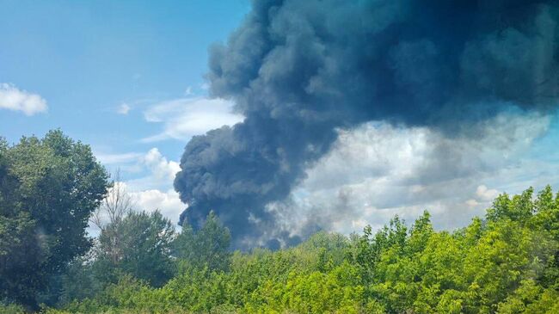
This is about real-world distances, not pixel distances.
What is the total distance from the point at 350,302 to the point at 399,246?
4040 mm

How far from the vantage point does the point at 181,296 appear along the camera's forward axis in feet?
104

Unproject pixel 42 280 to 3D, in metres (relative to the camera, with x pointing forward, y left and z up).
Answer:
(45.09, 19.90, -10.33)

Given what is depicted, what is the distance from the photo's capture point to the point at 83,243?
48.1m

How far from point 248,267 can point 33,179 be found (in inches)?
745

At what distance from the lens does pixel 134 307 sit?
34.8 metres

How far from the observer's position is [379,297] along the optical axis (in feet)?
74.2

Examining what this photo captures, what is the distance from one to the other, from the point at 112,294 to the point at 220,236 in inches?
699

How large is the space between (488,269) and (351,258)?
8.10 metres

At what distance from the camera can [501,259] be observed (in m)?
18.8

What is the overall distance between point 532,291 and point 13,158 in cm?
3770

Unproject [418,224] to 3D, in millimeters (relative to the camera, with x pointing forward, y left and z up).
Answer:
(24969, -6459, -3160)

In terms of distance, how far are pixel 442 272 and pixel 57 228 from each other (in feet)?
116

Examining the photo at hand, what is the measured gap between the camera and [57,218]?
44781 mm

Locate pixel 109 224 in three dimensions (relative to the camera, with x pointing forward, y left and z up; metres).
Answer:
(54.22, 17.15, -6.86)

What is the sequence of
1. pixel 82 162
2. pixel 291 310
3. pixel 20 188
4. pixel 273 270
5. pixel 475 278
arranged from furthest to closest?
pixel 82 162, pixel 20 188, pixel 273 270, pixel 291 310, pixel 475 278

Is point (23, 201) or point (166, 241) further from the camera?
point (166, 241)

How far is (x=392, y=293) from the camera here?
20.9 meters

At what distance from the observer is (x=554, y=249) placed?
62.2 ft

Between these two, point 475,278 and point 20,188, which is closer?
point 475,278

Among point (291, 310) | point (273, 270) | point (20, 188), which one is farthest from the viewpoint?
point (20, 188)

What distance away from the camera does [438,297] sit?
1959 centimetres

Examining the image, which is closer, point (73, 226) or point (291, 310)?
point (291, 310)
